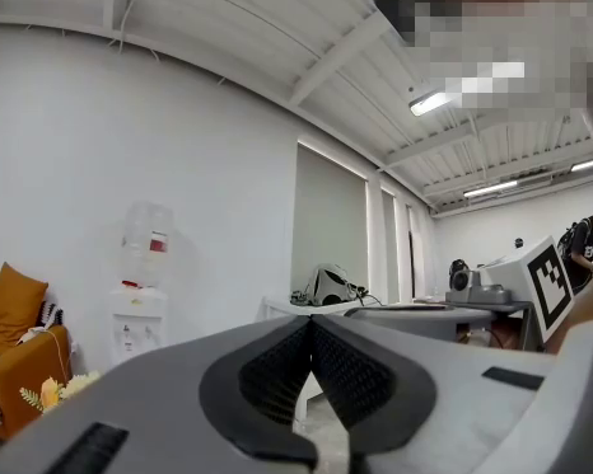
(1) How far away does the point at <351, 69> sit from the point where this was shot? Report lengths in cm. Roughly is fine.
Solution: Roughly 149 centimetres
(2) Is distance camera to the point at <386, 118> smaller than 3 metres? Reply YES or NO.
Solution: YES
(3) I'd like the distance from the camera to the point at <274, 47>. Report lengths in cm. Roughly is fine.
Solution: Roughly 131 centimetres
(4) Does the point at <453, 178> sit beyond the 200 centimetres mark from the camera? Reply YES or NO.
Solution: YES
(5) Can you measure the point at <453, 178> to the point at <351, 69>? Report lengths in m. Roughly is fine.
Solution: Roughly 3.37 metres
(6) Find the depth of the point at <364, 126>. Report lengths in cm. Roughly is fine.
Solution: Roughly 229 centimetres
